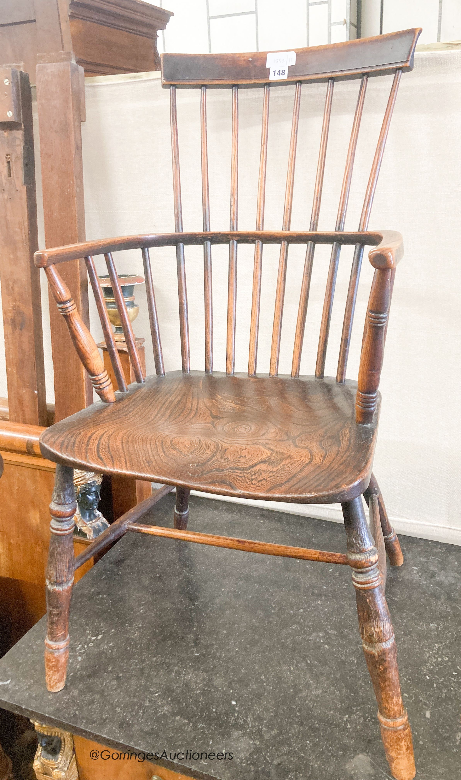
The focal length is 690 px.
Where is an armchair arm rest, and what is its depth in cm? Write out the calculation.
Pixel: (239, 236)
Edge pixels: (33, 255), (401, 236)
Size in pixels = √((401 − 33)² + (255 − 236)²) = 368 px
Physical size ≈ 66.1 cm
Distance from the camera = focal length × physical size ÷ size in pixels = 690 × 66.1 ÷ 368 = 123.9 cm
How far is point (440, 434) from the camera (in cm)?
151.9
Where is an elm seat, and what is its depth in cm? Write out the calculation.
Pixel: (227, 437)
Edge pixels: (47, 430), (374, 441)
Size in pixels = √((374 − 47)² + (441 − 430)²) = 327 px
Physical size ≈ 49.8 cm
Distance from the camera = focal length × physical size ÷ size in pixels = 690 × 49.8 ÷ 327 = 105.1 cm
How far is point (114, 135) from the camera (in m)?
1.572
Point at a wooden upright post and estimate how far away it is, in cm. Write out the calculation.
Pixel: (64, 211)
Edge pixels: (61, 51), (70, 413)
Size in pixels = √((70 − 61)² + (413 − 51)²) = 362 px
Physical size ≈ 78.3 cm
Distance from the camera = focal length × physical size ÷ size in pixels = 690 × 78.3 ÷ 362 = 149.2 cm
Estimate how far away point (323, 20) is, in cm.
188.0
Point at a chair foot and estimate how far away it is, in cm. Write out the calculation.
Pixel: (59, 577)
Edge pixels: (54, 691), (64, 466)
Size in pixels = √((64 − 54)² + (691 − 466)²) = 225 px
Physical size ≈ 35.4 cm
Distance from the camera = focal length × physical size ÷ size in pixels = 690 × 35.4 ÷ 225 = 108.6 cm
